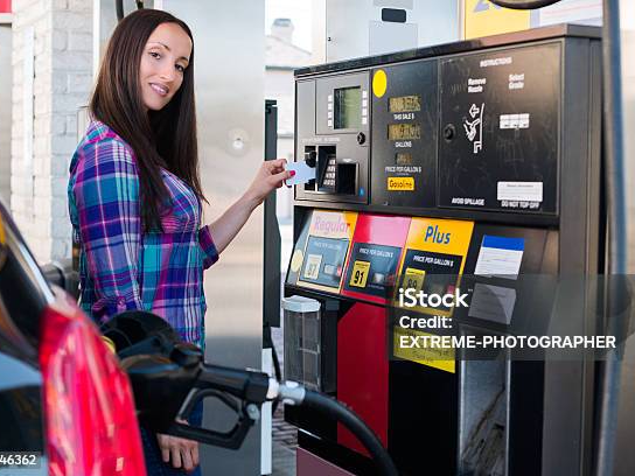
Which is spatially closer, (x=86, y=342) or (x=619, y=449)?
(x=86, y=342)

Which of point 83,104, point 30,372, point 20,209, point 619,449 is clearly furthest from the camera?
point 20,209

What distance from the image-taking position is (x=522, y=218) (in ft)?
7.33

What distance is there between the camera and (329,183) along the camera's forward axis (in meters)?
2.94

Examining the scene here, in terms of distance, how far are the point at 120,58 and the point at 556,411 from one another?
1400 mm

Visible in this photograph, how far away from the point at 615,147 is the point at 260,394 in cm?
76

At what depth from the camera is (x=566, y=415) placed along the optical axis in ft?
7.29

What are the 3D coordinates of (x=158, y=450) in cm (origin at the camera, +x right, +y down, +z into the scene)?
(-38, 50, 242)

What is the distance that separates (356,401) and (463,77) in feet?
3.13

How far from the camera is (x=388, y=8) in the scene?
11.8 ft

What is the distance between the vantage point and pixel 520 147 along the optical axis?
226cm

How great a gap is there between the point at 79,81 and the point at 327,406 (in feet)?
13.0

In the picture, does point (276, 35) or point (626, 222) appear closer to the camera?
point (626, 222)

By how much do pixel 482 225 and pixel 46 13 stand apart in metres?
3.46

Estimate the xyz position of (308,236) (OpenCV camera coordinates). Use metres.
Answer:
(-0.03, -0.01, 3.05)

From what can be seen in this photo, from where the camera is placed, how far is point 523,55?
2.24 metres

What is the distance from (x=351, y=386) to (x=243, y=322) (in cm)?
126

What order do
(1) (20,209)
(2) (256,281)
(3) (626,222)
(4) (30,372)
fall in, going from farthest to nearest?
(1) (20,209) > (2) (256,281) > (3) (626,222) > (4) (30,372)

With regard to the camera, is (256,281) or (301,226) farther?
(256,281)

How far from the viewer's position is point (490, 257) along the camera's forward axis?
232cm

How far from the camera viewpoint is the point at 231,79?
3.92 m

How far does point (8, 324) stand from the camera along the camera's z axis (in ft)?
3.29

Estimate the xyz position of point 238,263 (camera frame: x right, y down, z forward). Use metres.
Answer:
(-0.31, 0.10, 4.01)
